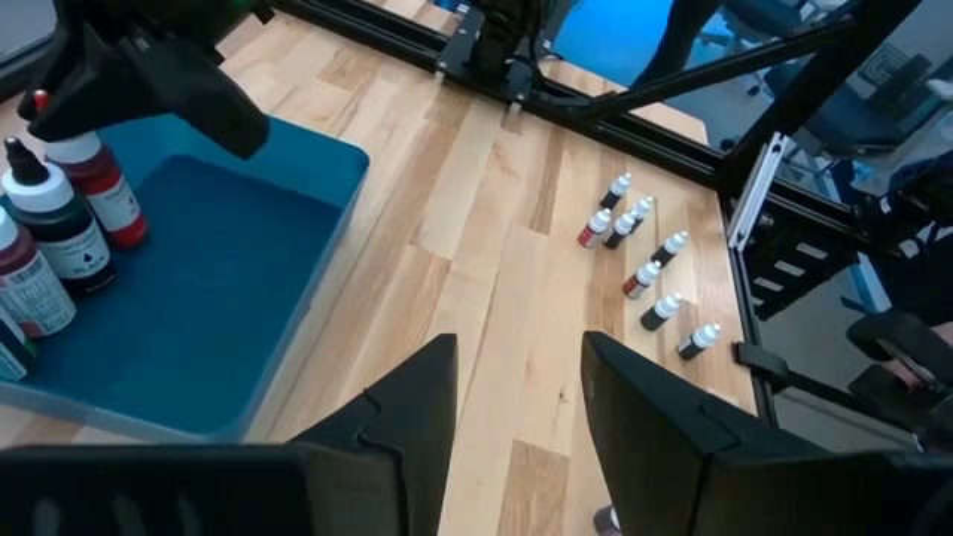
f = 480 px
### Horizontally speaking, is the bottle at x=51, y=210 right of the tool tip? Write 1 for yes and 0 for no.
0

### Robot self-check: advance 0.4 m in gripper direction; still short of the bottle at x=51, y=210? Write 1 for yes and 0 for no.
0

